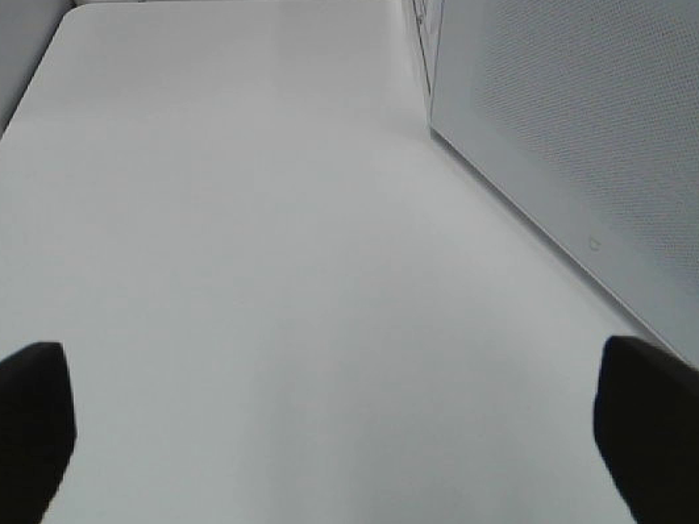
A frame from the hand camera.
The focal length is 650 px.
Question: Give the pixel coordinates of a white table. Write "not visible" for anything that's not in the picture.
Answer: (261, 220)

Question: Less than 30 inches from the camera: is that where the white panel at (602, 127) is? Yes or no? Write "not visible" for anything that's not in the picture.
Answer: Yes

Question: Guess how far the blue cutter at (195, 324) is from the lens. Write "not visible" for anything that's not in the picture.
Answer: not visible

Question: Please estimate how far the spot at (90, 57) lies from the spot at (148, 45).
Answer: Approximately 2.1 inches

